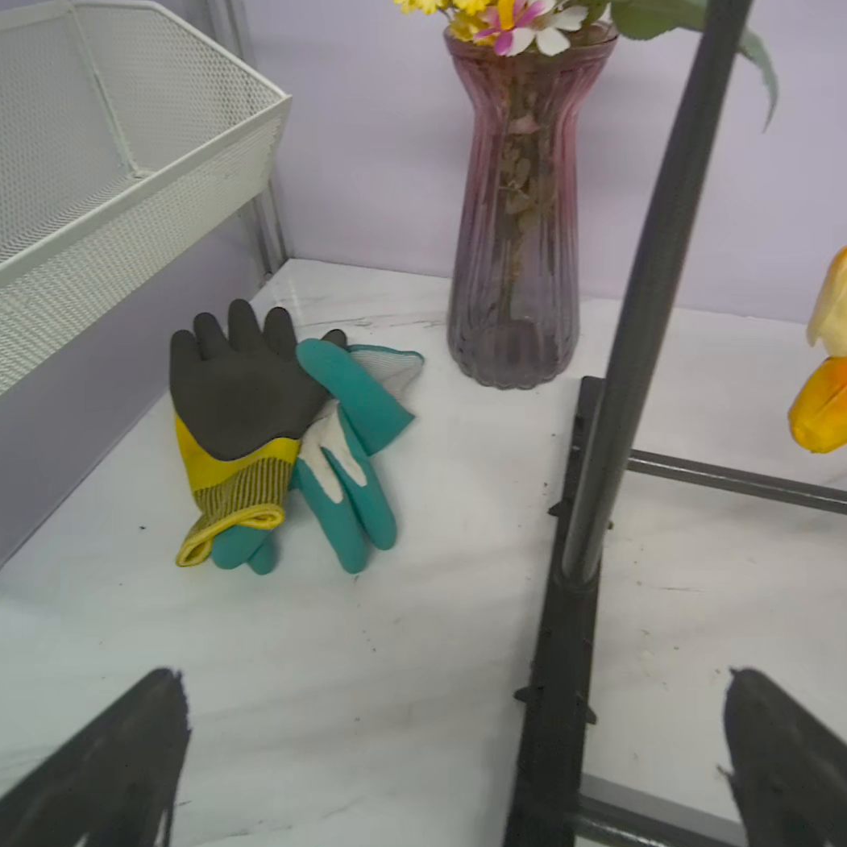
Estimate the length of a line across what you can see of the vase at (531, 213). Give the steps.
Actual size ≈ 20.6 cm
Edges: (531, 51), (532, 386)
Size in pixels = sqrt((532 - 531)^2 + (386 - 51)^2) = 335 px
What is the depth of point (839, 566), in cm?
30.3
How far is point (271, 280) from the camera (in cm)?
53.8
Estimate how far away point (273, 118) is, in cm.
31.1
